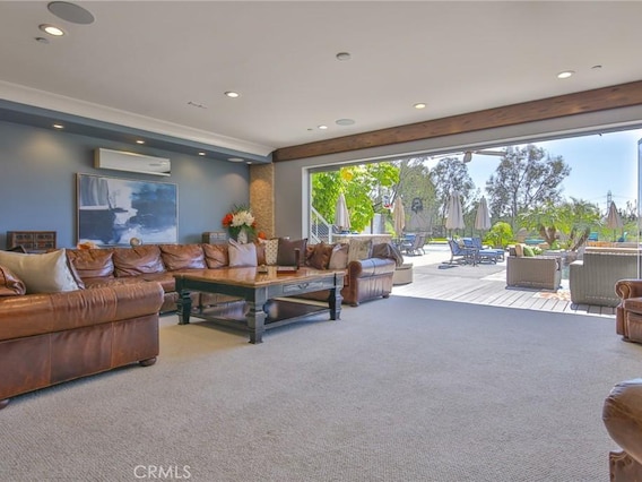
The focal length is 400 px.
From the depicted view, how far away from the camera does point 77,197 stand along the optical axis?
5.76 meters

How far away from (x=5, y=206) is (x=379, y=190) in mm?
11538

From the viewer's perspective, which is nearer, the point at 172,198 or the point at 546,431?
the point at 546,431

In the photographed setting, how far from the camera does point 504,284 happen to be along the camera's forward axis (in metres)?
7.71

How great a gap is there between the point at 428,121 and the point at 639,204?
2.88m

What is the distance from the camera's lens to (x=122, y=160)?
244 inches

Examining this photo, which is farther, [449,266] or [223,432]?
[449,266]

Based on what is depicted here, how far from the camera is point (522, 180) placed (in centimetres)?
1256

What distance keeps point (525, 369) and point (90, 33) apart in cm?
435

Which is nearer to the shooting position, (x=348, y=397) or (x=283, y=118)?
(x=348, y=397)

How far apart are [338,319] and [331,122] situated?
305 centimetres

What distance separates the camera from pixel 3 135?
16.7ft

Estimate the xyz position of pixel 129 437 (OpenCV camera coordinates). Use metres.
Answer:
(-0.98, 1.01, 2.07)

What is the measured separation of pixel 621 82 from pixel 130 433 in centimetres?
566

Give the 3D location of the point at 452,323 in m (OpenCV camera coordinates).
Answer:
(1.51, 0.94, 4.58)

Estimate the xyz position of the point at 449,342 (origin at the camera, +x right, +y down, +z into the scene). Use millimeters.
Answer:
(1221, 962, 3801)

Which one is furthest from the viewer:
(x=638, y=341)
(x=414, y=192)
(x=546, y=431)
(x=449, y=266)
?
(x=414, y=192)

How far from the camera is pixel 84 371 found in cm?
283

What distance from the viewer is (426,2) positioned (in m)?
2.85

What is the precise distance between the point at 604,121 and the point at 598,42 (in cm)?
155

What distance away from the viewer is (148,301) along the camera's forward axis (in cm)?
313

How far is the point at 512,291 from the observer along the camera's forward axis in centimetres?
692

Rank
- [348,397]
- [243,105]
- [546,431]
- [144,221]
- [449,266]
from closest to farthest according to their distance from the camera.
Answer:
[546,431] → [348,397] → [243,105] → [144,221] → [449,266]
